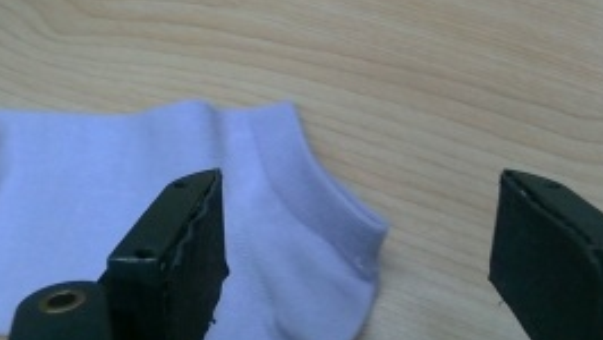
Depth of point [277, 71] from the viewer (cm)?
=> About 19.3 cm.
Determine whether point [334, 225] is located at a distance greater than 23 cm from the camera.
=> Nope.
Along the viewing direction, how far away is point [490, 19] (cm)?
=> About 19.6 cm.
i need the depth for point [282, 175]
Report lengths in cm.
=> About 16.1 cm.
What is the distance between the camera and point [431, 313] (cm)?
=> About 14.0 cm.
Looking at this photo, what's the depth of point [311, 214] (cm)?
=> About 15.3 cm.
